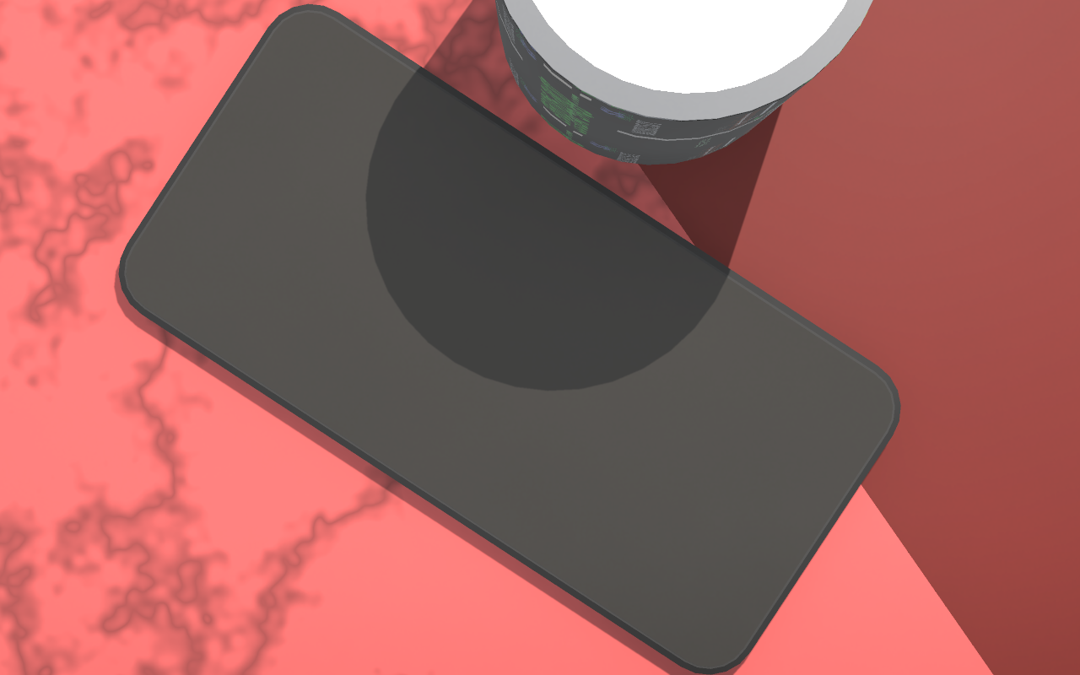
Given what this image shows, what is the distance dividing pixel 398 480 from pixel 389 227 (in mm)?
54

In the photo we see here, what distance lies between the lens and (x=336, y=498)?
1.569 ft

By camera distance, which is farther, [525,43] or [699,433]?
[699,433]

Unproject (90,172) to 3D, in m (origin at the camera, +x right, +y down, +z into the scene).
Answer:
(-0.097, -0.036, 0.477)

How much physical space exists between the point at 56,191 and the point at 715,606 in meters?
0.168

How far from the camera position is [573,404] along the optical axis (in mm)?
470

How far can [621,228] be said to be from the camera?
46.9 cm

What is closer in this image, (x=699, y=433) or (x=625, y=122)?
(x=625, y=122)

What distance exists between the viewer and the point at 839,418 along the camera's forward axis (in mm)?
470

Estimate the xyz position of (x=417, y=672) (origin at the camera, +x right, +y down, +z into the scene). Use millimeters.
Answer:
(-27, 73, 479)

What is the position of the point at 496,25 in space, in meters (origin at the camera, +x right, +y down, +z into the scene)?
(-0.009, -0.067, 0.477)

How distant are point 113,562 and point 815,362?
0.158 m

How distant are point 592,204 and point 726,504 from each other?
7.0 centimetres

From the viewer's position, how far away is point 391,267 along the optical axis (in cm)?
46.9

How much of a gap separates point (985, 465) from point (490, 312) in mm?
112

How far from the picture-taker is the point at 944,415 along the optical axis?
1.569 feet

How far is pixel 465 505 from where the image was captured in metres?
0.470

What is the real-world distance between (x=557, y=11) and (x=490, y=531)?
0.489 ft

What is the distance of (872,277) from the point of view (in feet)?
1.568

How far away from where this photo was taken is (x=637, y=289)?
46.9cm
